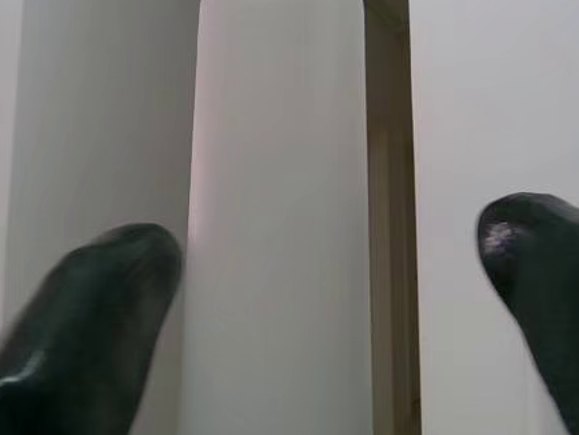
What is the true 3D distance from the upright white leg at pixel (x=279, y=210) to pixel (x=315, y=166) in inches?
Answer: 0.4 inches
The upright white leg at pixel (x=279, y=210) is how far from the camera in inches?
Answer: 3.6 inches
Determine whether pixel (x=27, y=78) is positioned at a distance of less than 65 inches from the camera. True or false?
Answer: true
